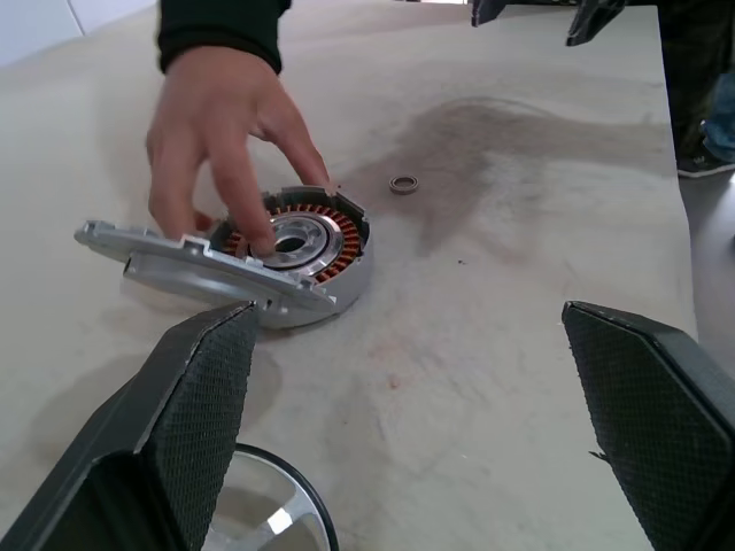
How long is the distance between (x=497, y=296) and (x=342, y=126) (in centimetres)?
21.6

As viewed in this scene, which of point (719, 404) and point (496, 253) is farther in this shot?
point (496, 253)

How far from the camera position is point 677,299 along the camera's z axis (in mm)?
224

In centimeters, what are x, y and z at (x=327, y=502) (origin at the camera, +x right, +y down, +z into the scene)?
(-1.6, 8.4, 16.6)

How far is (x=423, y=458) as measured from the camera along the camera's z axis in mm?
176

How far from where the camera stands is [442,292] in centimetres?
23.7

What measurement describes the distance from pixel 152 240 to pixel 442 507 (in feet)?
0.47

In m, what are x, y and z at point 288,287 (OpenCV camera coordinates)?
(-0.034, 0.005, 0.189)

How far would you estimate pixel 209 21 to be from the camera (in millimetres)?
242

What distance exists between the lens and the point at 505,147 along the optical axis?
337mm

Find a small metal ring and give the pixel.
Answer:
(404, 183)

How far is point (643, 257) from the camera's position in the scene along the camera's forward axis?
0.805 ft

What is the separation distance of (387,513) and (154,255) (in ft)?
0.42

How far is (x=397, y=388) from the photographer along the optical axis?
199mm

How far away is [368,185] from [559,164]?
13.5cm

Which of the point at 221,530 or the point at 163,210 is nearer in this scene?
the point at 221,530

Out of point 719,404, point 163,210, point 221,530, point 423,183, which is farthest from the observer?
point 423,183

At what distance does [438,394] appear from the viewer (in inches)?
7.68
